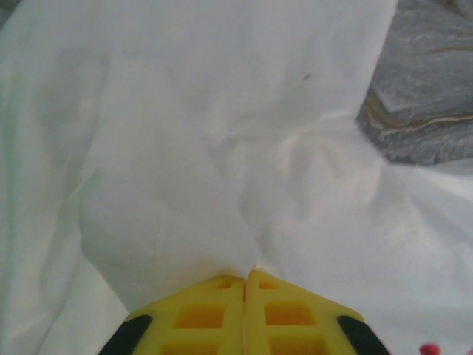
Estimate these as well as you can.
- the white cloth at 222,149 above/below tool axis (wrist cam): Up: 2 cm
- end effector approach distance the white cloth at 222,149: 7 cm
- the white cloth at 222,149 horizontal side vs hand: Left
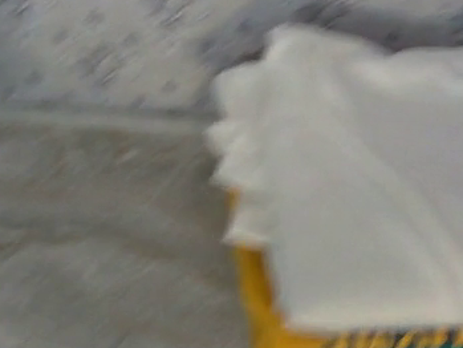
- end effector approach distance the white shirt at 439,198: 16 cm
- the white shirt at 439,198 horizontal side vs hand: Right
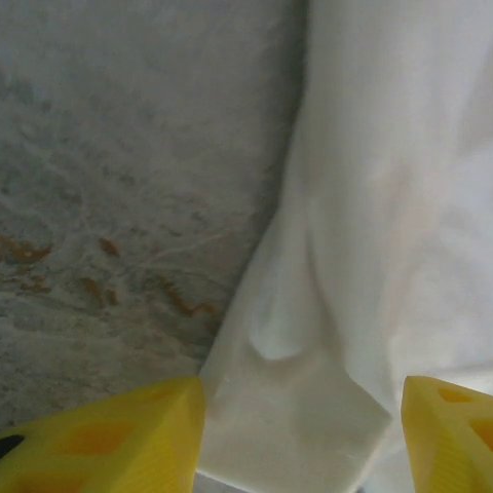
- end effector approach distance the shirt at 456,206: 5 cm
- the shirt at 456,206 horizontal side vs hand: Right
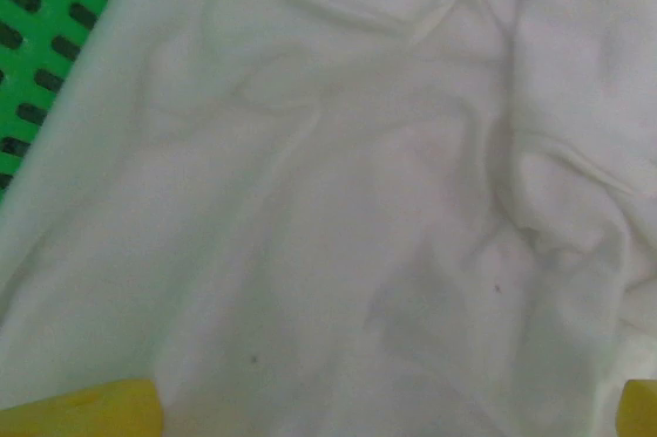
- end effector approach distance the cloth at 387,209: 4 cm
